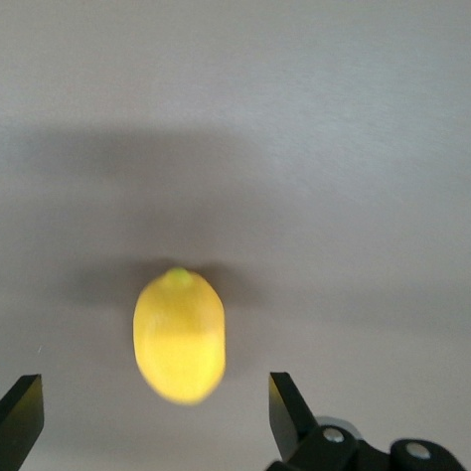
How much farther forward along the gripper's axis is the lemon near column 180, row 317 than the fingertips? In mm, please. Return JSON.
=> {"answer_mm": 64}
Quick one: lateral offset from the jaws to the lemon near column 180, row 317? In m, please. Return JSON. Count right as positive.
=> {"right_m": 0.011}
